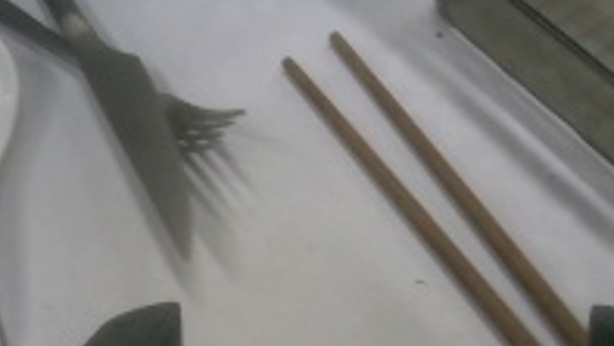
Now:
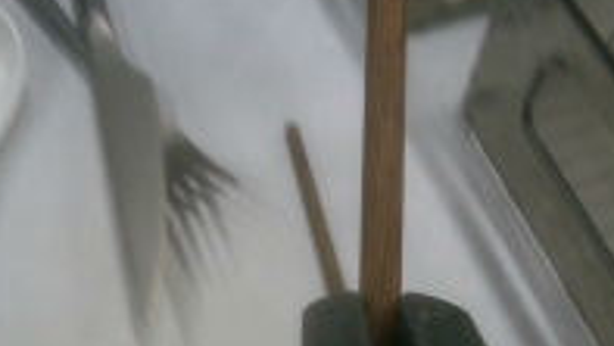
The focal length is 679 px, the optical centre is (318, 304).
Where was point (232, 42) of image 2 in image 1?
[203, 9]
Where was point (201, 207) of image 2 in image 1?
[213, 158]
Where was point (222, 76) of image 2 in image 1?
[202, 40]
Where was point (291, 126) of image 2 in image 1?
[288, 63]
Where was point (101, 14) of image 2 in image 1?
[75, 15]
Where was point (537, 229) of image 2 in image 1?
[540, 92]
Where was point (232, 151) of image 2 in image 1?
[229, 101]
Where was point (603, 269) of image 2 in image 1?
out of view
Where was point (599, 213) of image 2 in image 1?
[598, 41]
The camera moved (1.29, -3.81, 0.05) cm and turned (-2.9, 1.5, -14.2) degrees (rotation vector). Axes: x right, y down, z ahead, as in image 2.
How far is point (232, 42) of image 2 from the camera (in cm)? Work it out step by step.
Match in image 1: (203, 9)
Lens distortion: small
With the camera's turn undone = (203, 9) rotated by (2.9, -1.5, 14.2) degrees = (264, -56)
Parallax in y = -56 − 42 = -98 px
Pixels from centre = -56 − 304 = -360 px
Depth = (focal length × move down − pixels from centre × move ahead) / parallax = (679 × (-3.81) − (-360) × 0.05) / (-98) = (-2586.99 − (-18)) / (-98) = -2568.99 / (-98) = 26.2 cm
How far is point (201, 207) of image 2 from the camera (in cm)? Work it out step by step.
Match in image 1: (213, 158)
Lens distortion: small
With the camera's turn undone = (213, 158) rotated by (2.9, -1.5, 14.2) degrees = (237, 97)
Parallax in y = 97 − 207 = -110 px
Pixels from centre = 97 − 304 = -207 px
Depth = (focal length × move down − pixels from centre × move ahead) / parallax = (679 × (-3.81) − (-207) × 0.05) / (-110) = (-2586.99 − (-10.35)) / (-110) = -2576.64 / (-110) = 23.4 cm
